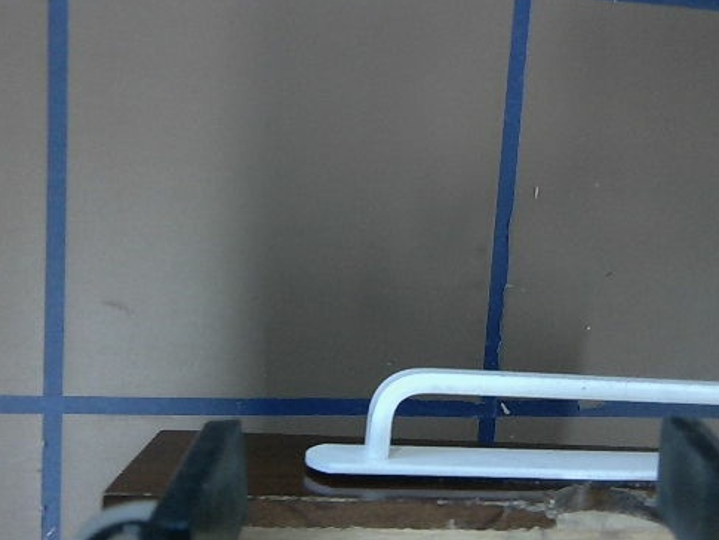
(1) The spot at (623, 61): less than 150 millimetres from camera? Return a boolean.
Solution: False
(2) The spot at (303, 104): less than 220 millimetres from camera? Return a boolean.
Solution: False
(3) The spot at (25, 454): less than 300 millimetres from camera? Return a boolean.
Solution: False
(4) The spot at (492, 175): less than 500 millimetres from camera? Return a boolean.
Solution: True
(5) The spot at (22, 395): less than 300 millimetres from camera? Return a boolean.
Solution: False
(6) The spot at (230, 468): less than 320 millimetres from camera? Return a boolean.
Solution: True
